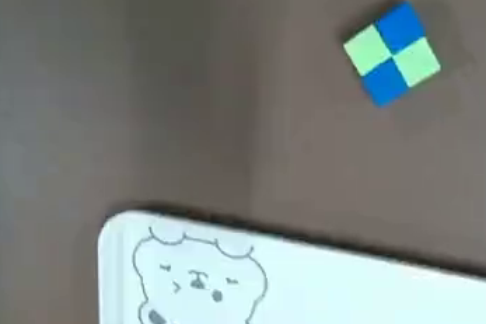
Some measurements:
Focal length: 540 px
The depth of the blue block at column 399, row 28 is 0.292 m.
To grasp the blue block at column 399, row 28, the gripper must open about 0.021 m.
